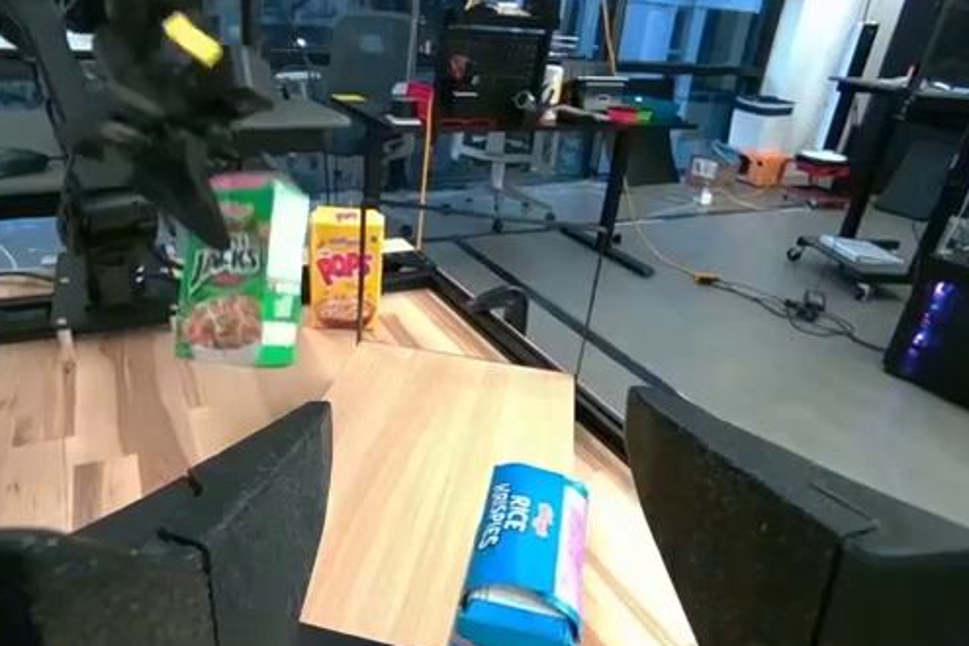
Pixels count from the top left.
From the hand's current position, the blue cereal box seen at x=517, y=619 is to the right.
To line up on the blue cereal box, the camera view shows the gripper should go down.
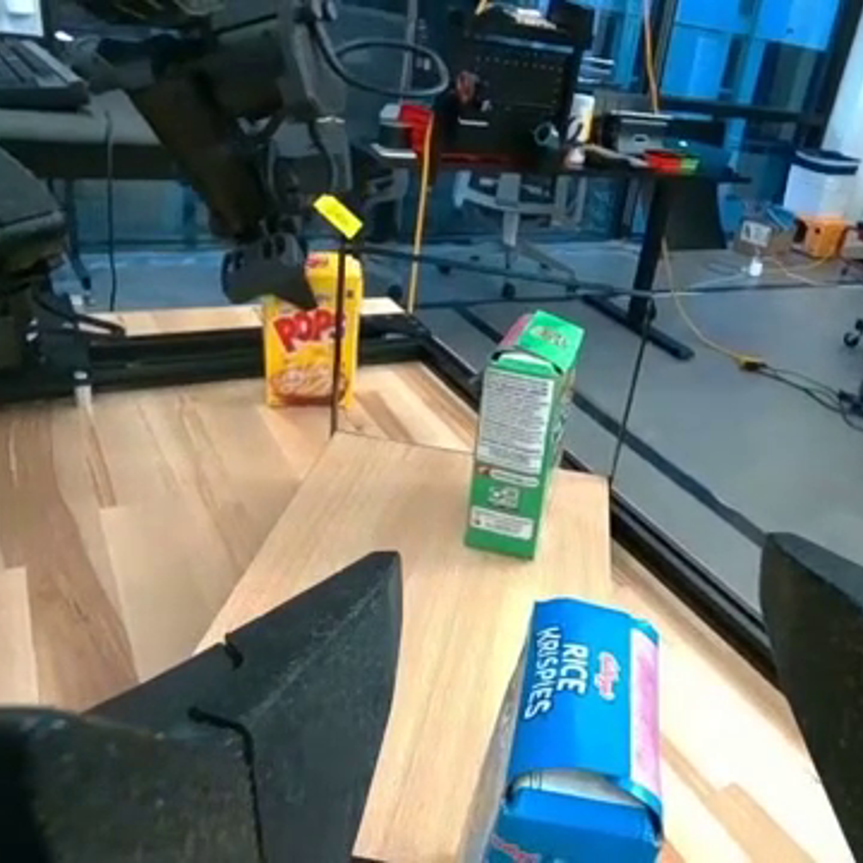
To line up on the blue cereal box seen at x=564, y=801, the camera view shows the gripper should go down.
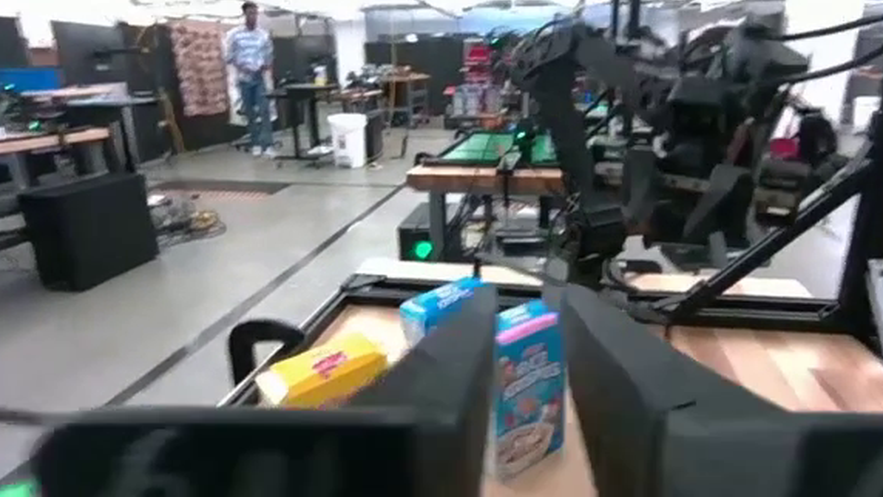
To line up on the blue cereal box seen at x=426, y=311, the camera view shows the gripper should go down.
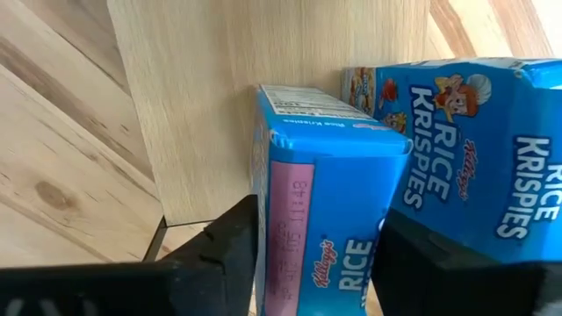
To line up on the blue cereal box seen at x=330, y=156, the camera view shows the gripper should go up.
